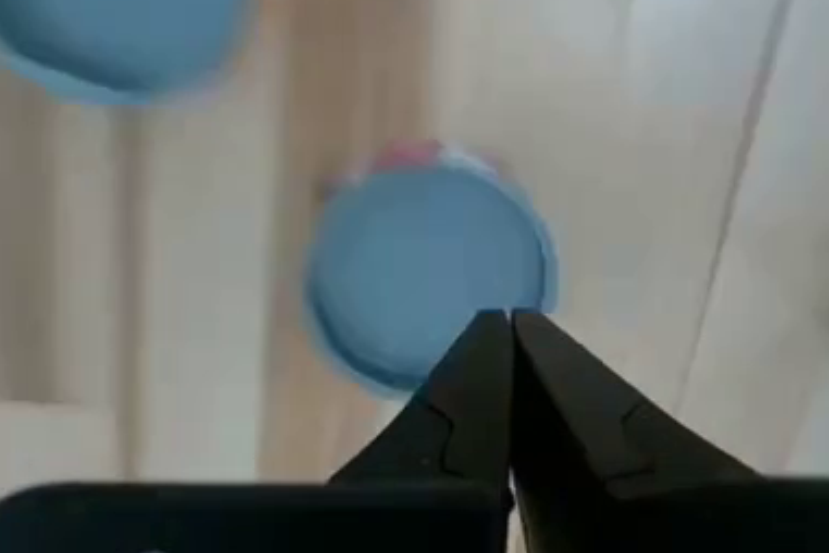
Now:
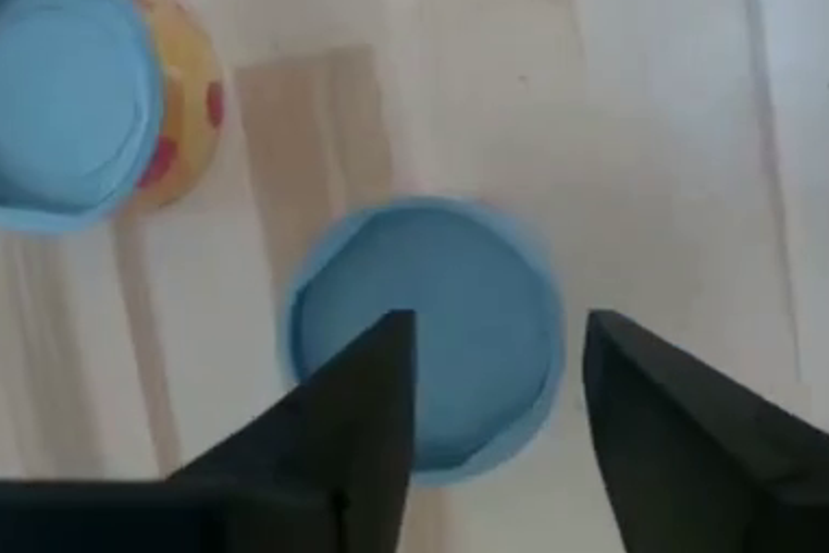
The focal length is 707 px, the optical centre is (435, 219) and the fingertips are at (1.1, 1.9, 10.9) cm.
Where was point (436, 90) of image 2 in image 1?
[482, 49]
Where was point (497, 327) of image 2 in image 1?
[488, 284]
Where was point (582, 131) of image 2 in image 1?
[597, 118]
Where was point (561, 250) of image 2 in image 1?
[545, 211]
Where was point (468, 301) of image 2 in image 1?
[472, 259]
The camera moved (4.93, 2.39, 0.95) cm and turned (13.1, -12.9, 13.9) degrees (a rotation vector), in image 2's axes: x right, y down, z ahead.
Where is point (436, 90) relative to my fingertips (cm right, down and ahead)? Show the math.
In image 1: (482, 49)
Lens distortion: small
With the camera's turn undone = (482, 49) rotated by (-13.1, 12.9, -13.9) degrees = (619, 184)
Shift in x = 619 - 436 = 183 px
Pixels from centre = 619 - 435 = 184 px
Depth = (focal length · move right - pixels from centre · move ahead) / shift = (707 · 4.93 - 184 · 0.95) / 183 = (3485.51 - 174.8) / 183 = 3310.71 / 183 = 18.1 cm
Right of the camera = (x - centre x) · depth / focal length = (436 - 435) · 18.1 / 707 = 0.0 cm
Down from the camera = (y - centre y) · depth / focal length = (90 - 219) · 18.1 / 707 = -3.3 cm
From the fingertips = (right, down, depth) - fingertips = (0.0, -3.3, 18.1) - (1.1, 1.9, 10.9) = (-1.1, -5.2, 7.2) cm
Between the fingers? no
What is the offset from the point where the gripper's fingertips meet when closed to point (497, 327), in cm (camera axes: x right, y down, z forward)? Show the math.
In image 1: (488, 284)
Lens distortion: small
With the camera's turn undone = (488, 284) rotated by (-13.1, 12.9, -13.9) degrees = (696, 423)
Shift in x = 696 - 497 = 199 px
Pixels from centre = 696 - 435 = 261 px
Depth = (focal length · move right - pixels from centre · move ahead) / shift = (707 · 4.93 - 261 · 0.95) / 199 = (3485.51 - 247.95) / 199 = 3237.56 / 199 = 16.3 cm
Right of the camera = (x - centre x) · depth / focal length = (497 - 435) · 16.3 / 707 = 1.4 cm
Down from the camera = (y - centre y) · depth / focal length = (327 - 219) · 16.3 / 707 = 2.5 cm
From the fingertips = (right, down, depth) - fingertips = (1.4, 2.5, 16.3) - (1.1, 1.9, 10.9) = (0.3, 0.6, 5.4) cm
Between the fingers? no
